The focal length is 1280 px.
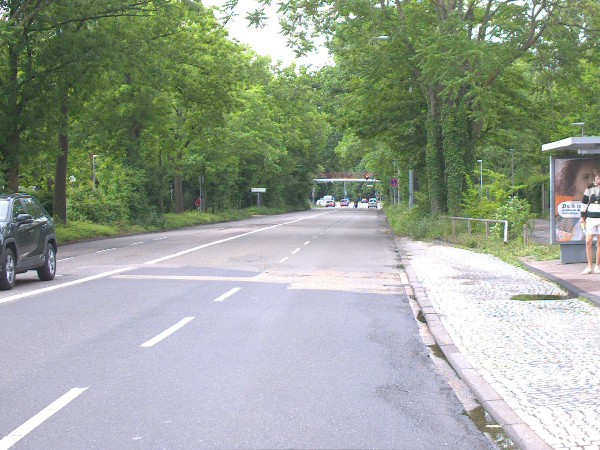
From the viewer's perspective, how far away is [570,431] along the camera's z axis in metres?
8.68

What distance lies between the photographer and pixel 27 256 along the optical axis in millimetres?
22046

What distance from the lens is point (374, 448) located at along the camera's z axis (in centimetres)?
806

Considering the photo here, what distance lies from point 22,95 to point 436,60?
15186 millimetres

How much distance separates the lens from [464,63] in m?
43.9

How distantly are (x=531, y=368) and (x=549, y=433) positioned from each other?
10.4 ft

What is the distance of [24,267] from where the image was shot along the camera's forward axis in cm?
2182

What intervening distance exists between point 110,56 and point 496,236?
1532cm

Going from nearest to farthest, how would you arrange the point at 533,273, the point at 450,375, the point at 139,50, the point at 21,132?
1. the point at 450,375
2. the point at 533,273
3. the point at 139,50
4. the point at 21,132

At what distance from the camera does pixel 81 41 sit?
144ft

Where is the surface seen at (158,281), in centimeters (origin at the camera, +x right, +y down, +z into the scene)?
(-263, 103, 2381)

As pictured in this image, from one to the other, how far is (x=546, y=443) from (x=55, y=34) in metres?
47.4

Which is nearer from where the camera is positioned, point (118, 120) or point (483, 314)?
point (483, 314)

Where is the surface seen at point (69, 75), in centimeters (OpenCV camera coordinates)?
(-821, -528, 4575)

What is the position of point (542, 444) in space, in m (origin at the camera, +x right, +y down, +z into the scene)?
(1.60, 1.44, 8.48)

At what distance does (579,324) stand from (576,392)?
5.56m

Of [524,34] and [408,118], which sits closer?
[524,34]

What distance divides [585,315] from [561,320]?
82 cm

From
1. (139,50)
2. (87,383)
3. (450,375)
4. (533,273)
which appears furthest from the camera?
(139,50)

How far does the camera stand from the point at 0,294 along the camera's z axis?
67.1 feet

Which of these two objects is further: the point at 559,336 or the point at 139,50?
the point at 139,50

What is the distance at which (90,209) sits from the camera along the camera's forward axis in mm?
56704

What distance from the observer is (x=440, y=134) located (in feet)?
160
